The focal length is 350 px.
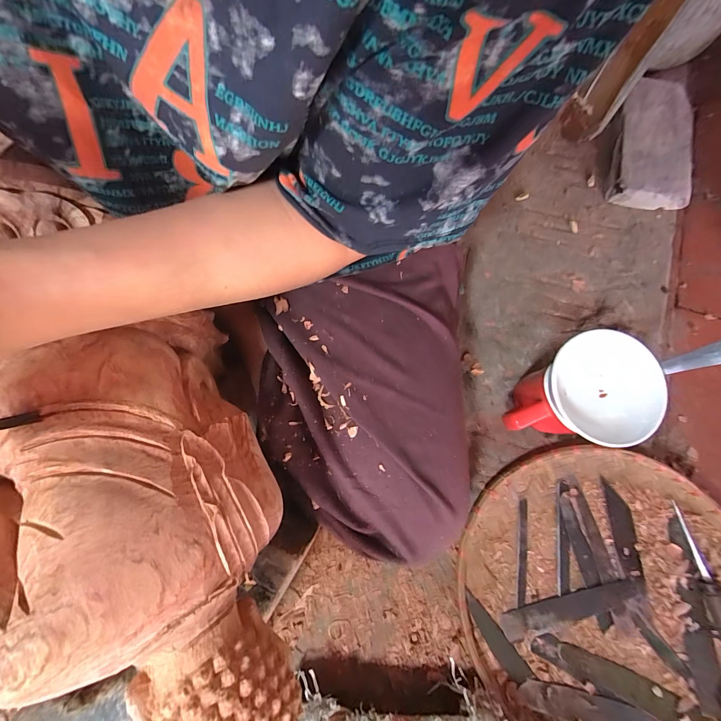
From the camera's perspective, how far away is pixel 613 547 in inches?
14.08

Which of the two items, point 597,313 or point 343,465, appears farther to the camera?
point 597,313

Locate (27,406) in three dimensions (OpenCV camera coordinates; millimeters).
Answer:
(-167, 23, 174)

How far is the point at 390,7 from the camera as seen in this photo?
0.381ft

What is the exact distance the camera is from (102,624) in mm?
135

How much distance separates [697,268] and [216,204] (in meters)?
0.655

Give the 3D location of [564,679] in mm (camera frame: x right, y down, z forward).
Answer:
(193, 303, 328)

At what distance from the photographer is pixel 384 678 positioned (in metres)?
0.334

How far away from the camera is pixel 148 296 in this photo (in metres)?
0.171

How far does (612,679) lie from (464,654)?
0.138m

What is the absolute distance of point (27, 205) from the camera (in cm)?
22.4

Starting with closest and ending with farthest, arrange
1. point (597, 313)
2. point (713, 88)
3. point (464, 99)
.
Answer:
point (464, 99), point (597, 313), point (713, 88)

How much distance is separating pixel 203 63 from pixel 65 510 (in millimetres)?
202

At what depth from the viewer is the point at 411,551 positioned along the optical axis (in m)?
0.268

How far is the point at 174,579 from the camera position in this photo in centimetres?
15.2

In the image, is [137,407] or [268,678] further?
[137,407]

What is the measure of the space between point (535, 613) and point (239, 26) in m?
0.488

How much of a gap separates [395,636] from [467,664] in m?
0.072

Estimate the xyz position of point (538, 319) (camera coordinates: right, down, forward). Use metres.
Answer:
(0.227, -0.052, 0.441)

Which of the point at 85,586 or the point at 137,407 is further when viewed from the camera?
the point at 137,407

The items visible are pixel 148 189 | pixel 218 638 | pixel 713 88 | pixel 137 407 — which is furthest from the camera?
pixel 713 88

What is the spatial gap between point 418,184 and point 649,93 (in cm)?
59.0

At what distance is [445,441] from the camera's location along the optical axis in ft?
0.917
